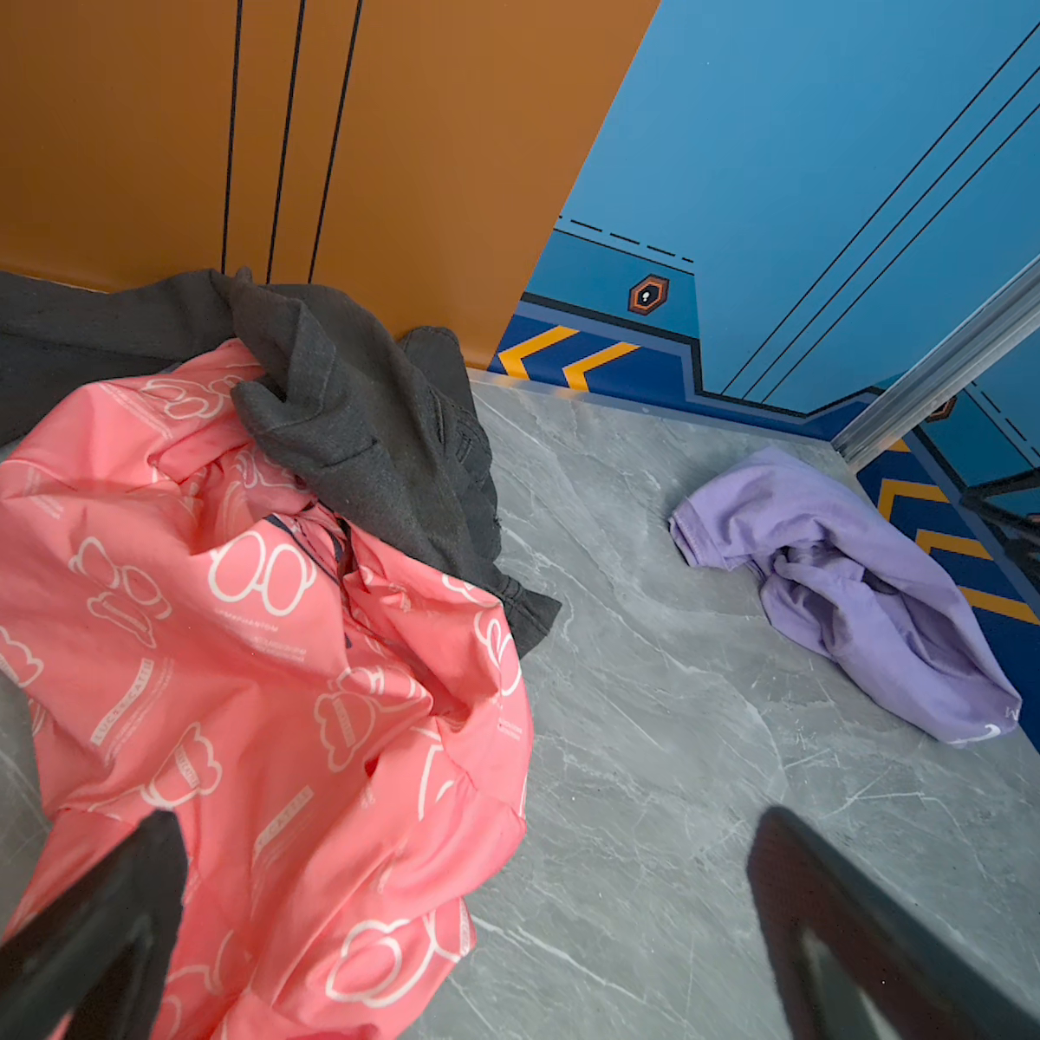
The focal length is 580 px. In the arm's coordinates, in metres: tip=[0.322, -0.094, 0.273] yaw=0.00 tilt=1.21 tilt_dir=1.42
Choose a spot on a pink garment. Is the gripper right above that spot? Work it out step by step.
Pink garment: pixel (300, 705)
Where the gripper would land: (319, 947)
Gap right in the picture ≈ -0.016 m
Gap up in the picture ≈ 0.084 m
Picture right, in the arm's axes = (cos(yaw), sin(yaw)) = (cos(0.00), sin(0.00)) = (1.000, 0.000)
Picture up, in the arm's axes = (-sin(yaw), cos(yaw)) = (0.000, 1.000)
Move = gap right × picture right + gap up × picture up = -0.016 × (1.000, 0.000) + 0.084 × (0.000, 1.000) = (-0.016, 0.084) m
Target = tip + move = (0.322, -0.094) + (-0.016, 0.084) = (0.306, -0.010) m
Length of the move = √((-0.016)² + 0.084²) = 0.086 m
Lined up (within 0.02 m)? 0.086 ≥ 0.02, so no
